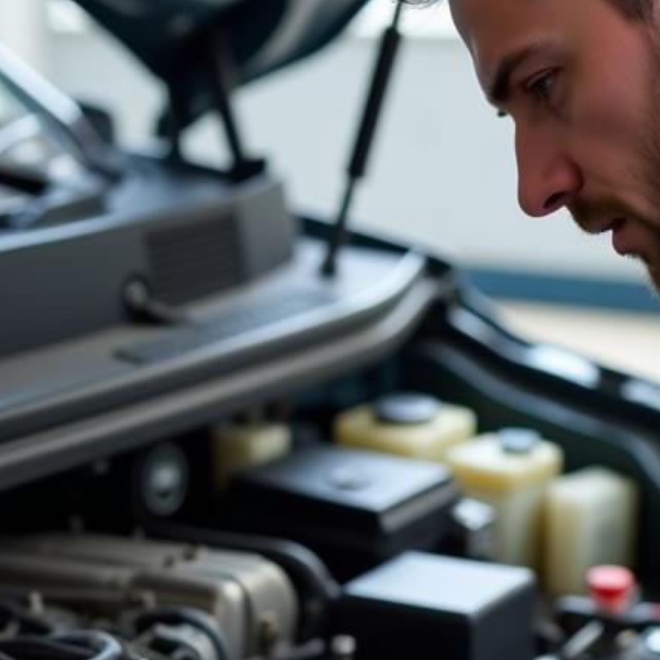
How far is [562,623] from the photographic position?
77.6 inches

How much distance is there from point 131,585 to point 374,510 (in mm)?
287

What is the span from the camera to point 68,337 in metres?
1.81

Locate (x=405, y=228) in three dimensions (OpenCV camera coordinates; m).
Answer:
(0.26, -0.35, 6.26)

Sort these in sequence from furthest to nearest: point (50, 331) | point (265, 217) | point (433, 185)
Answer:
point (433, 185), point (265, 217), point (50, 331)

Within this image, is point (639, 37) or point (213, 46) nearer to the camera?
point (639, 37)

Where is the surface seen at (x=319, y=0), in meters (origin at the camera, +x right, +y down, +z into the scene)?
(-0.01, -0.40, 2.26)

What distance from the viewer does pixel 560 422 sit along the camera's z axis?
224 cm

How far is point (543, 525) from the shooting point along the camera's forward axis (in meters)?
2.15

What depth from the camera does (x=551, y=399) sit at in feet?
7.45

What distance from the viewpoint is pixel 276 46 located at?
7.64 feet

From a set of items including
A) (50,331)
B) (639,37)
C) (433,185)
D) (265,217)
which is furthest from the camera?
(433,185)

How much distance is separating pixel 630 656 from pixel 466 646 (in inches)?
10.7

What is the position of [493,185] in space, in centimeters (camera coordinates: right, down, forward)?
(54, -48, 607)

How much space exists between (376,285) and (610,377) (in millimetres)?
335

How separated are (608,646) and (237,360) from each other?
1.62ft

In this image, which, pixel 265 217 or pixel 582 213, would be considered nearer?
pixel 582 213

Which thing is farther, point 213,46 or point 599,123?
point 213,46

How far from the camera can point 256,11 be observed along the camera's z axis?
7.47ft

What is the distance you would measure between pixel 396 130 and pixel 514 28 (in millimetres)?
5112

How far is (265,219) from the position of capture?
2.17 metres

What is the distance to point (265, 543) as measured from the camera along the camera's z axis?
1812 mm

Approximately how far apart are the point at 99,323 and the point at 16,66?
60 cm
